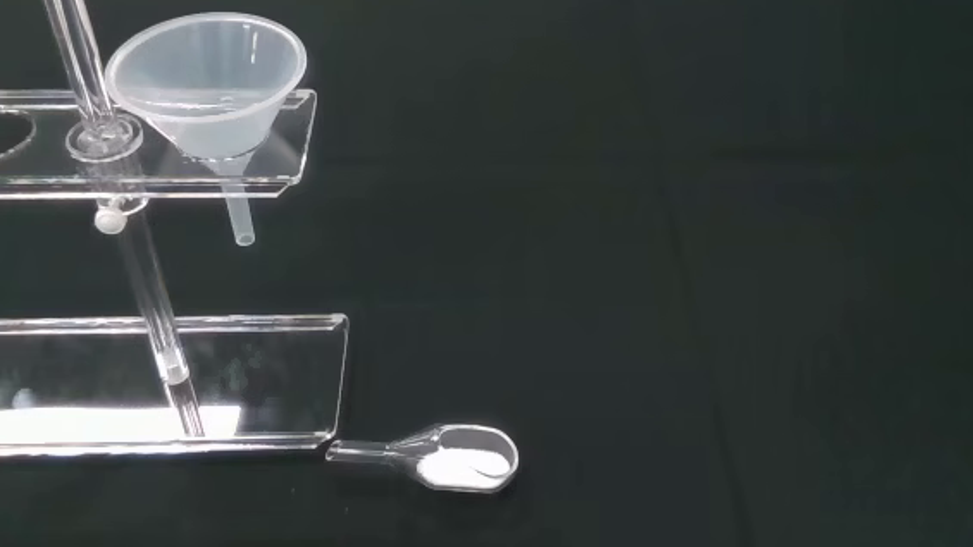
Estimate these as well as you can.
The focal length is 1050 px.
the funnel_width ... 7.7 centimeters
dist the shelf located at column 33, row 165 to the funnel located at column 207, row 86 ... 8.8 centimeters
